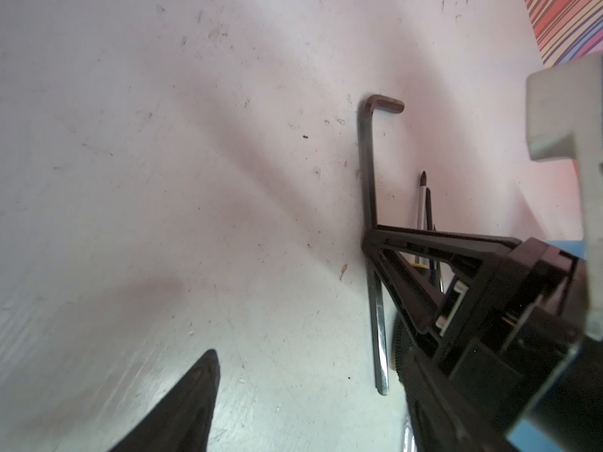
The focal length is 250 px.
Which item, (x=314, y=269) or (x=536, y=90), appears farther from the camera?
(x=314, y=269)

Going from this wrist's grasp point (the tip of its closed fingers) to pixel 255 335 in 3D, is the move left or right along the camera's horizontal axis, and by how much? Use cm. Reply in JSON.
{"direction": "left", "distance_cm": 2.7}

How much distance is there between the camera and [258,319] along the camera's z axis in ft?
0.454

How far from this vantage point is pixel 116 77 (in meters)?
0.105

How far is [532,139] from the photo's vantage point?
92 mm

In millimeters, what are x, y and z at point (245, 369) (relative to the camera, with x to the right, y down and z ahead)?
(-29, 70, 135)

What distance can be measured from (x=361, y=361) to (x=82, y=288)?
0.164 metres

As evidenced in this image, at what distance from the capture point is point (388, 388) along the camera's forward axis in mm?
192

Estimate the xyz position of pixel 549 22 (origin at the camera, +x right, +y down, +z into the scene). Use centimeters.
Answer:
(39.7, -30.5, 38.2)

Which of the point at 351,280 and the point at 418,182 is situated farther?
the point at 418,182

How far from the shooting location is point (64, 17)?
0.097 metres

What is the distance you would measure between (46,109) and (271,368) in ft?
0.476

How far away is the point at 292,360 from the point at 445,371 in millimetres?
80

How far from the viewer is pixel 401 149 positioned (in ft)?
0.660

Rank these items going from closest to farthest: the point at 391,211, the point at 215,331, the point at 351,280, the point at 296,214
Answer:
the point at 215,331 < the point at 296,214 < the point at 351,280 < the point at 391,211

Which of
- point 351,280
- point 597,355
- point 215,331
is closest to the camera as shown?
point 597,355

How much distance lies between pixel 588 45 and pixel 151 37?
623mm

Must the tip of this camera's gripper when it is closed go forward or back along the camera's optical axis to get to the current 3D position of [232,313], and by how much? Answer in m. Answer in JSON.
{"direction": "forward", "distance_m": 0.036}

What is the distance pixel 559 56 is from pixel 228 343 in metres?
0.642

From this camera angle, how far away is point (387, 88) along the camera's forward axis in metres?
0.192

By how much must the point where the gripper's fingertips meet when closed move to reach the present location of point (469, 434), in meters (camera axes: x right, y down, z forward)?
(0.037, -0.003, -0.036)

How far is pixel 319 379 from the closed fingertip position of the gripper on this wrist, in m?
0.077

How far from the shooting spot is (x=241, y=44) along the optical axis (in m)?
0.132

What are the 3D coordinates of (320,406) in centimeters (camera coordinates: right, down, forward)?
(1.3, 10.6, 16.1)

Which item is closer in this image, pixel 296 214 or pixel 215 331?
pixel 215 331

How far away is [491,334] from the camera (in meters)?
0.105

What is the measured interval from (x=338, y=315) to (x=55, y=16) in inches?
7.34
